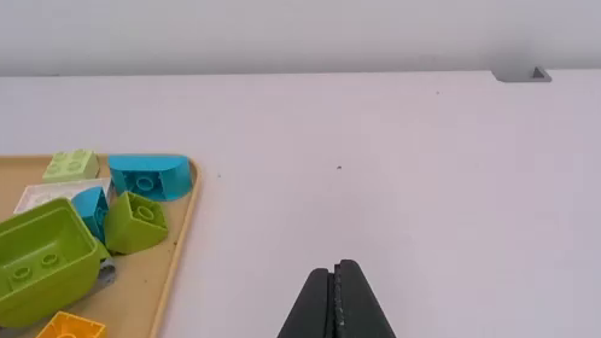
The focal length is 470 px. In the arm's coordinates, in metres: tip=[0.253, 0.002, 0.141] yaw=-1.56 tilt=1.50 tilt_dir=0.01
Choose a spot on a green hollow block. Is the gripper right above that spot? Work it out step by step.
Green hollow block: at (135, 223)
Going straight down, the gripper lands: below the picture
Error right in the picture ~ -0.136 m
Error up in the picture ~ 0.179 m
Picture right, in the arm's axes = (cos(yaw), sin(yaw)) = (cos(-1.56), sin(-1.56)) = (0.011, -1.000)
Picture up, in the arm's axes = (-sin(yaw), cos(yaw)) = (1.000, 0.011)
Move = error right * picture right + error up * picture up = -0.136 * (0.011, -1.000) + 0.179 * (1.000, 0.011) = (0.178, 0.138) m
New position = tip + move = (0.253, 0.002) + (0.178, 0.138) = (0.431, 0.140) m
Length of the move = sqrt(0.178**2 + 0.138**2) = 0.225 m
Lined up (within 0.02 m)? 0.225 >= 0.02, so no
